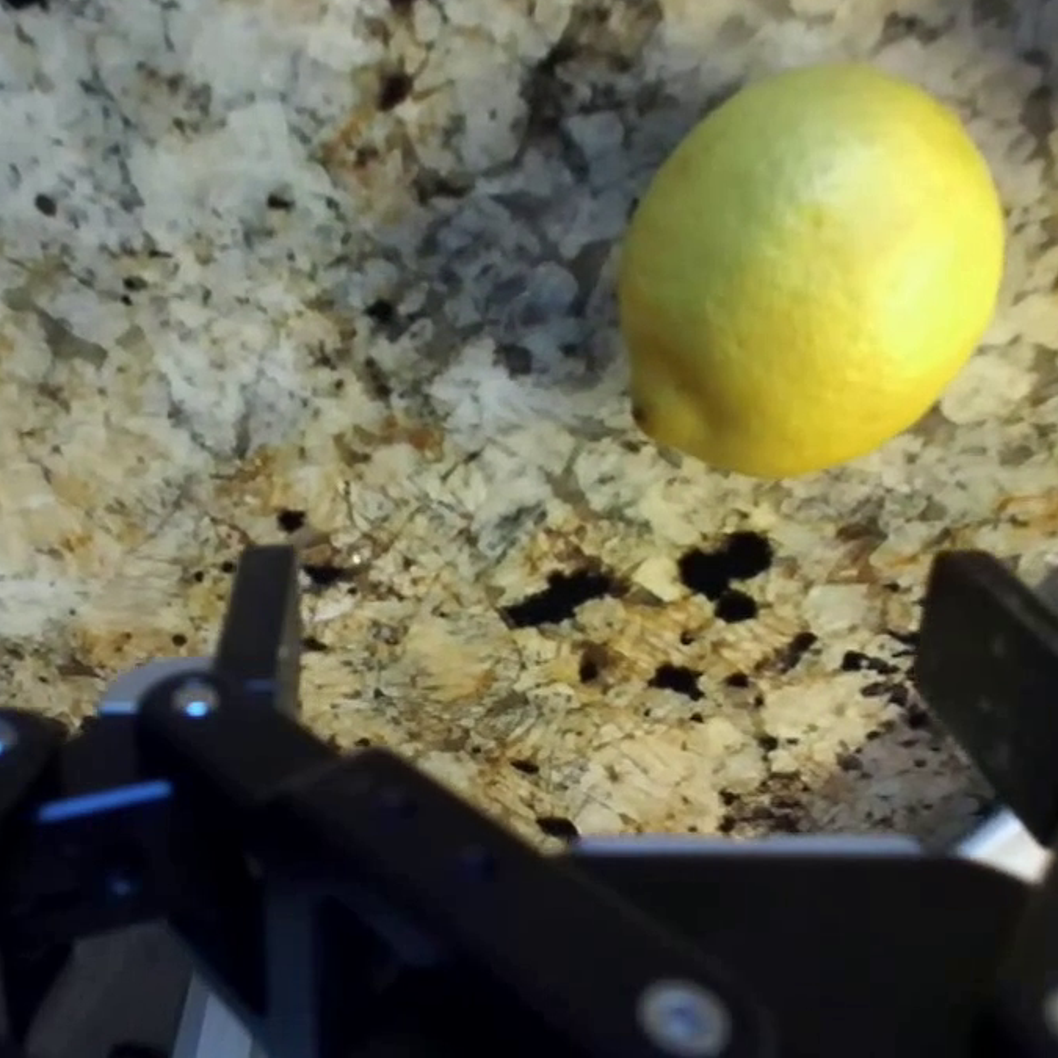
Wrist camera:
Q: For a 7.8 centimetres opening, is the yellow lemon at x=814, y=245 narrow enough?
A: Yes.
